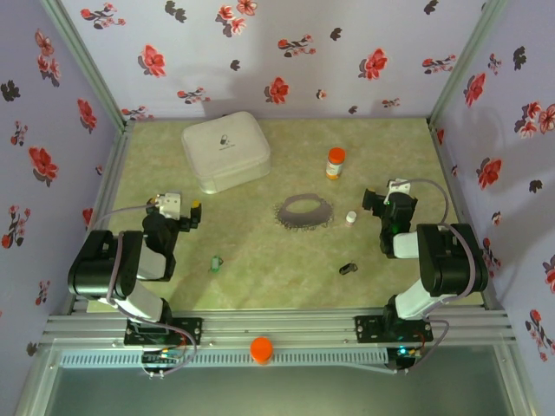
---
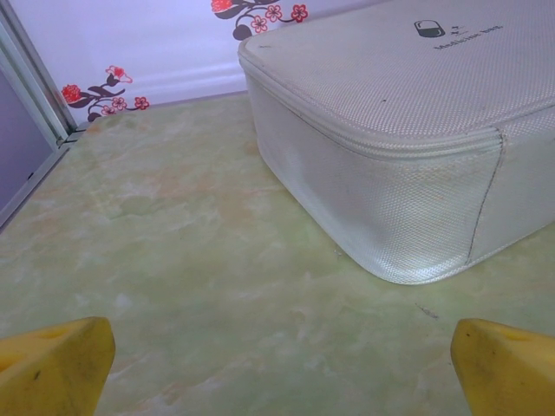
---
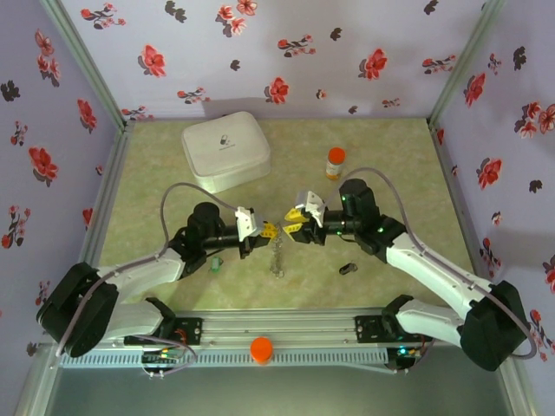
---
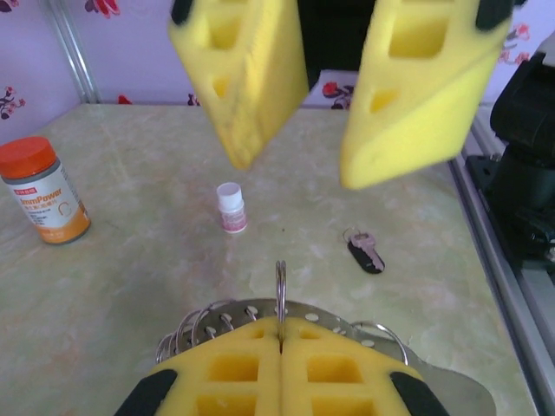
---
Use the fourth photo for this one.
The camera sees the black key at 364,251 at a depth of 34.1 cm.
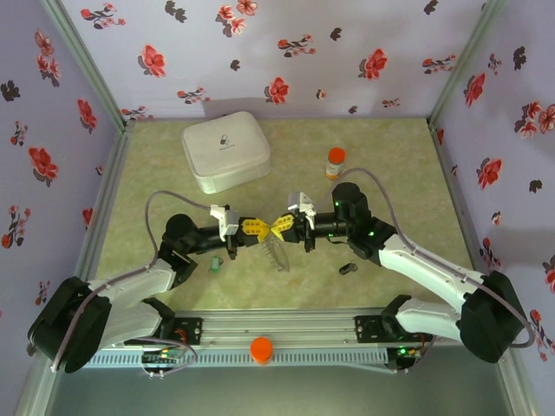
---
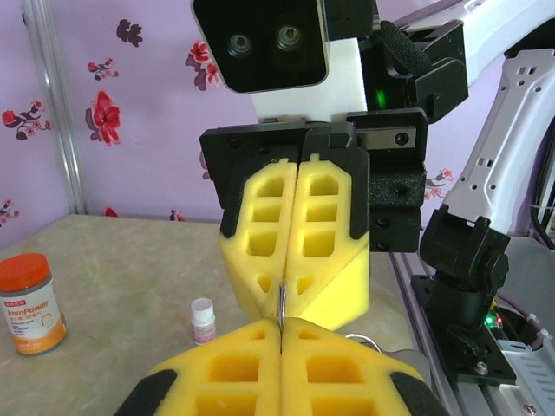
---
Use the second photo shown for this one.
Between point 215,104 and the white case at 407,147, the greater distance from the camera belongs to point 215,104.
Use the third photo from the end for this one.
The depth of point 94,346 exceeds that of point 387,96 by 21.0 cm.
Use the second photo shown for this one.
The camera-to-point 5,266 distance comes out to 25.0 cm.
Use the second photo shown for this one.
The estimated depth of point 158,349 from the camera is 18.2 cm.
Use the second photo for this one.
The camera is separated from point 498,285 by 18.5 cm.
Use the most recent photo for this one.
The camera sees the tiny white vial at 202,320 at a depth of 39.7 cm.
